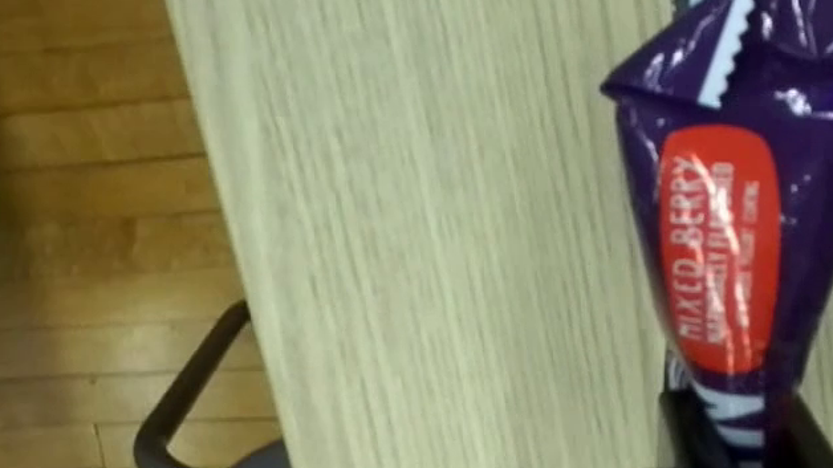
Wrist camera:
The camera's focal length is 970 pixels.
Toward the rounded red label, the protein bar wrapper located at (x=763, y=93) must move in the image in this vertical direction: down.
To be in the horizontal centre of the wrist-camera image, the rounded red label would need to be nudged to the left.
